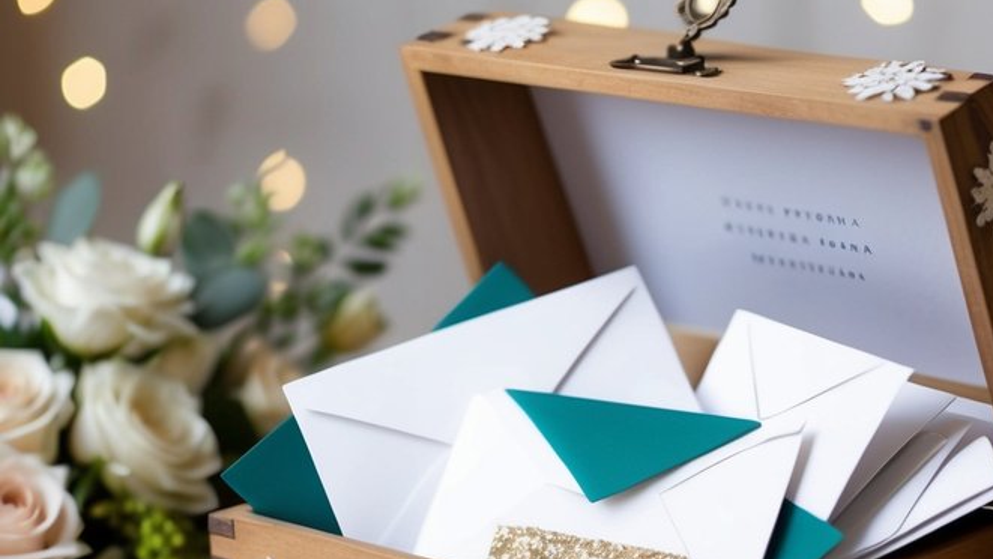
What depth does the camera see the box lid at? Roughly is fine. Approx. 4ft
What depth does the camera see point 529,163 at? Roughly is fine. Approx. 5ft
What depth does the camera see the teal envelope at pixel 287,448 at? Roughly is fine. Approx. 4ft
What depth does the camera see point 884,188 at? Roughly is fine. Approx. 4ft
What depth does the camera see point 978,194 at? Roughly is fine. Approx. 4ft
